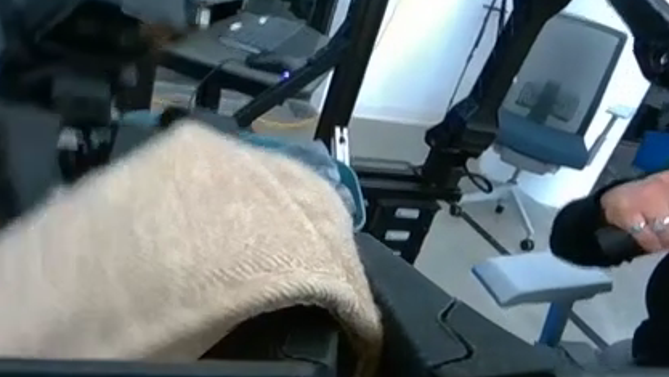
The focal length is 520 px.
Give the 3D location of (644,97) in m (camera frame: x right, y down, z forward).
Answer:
(1.654, -0.496, 2.934)

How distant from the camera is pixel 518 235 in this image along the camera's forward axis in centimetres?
300.7

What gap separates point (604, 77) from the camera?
2.814 meters

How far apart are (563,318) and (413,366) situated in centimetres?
105.1

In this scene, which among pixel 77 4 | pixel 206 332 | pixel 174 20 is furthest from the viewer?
pixel 174 20

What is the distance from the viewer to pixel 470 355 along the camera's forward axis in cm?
6.1

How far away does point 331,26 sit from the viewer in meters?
3.515

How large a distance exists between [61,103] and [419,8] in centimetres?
347.6

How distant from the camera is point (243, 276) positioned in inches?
2.86

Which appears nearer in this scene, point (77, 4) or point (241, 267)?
point (241, 267)

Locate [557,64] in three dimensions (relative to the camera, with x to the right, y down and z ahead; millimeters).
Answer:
(1246, -700, 3026)

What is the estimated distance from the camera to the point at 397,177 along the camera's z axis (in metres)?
0.914

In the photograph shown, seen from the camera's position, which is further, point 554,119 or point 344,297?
point 554,119

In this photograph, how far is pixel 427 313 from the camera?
0.232ft

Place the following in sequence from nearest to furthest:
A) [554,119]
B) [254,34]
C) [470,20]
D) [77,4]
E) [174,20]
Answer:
1. [77,4]
2. [174,20]
3. [254,34]
4. [554,119]
5. [470,20]

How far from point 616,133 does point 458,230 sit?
974 millimetres

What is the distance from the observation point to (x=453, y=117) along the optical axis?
87.3 cm

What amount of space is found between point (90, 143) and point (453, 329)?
0.621 ft

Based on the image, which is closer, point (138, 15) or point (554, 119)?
point (138, 15)

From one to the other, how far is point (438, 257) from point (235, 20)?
5.336ft

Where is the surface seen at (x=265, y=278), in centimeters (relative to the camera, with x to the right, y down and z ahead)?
(-1.0, 1.2, 7.2)

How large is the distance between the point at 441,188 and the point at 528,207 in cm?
251.7

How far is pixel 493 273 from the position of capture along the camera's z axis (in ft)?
2.984
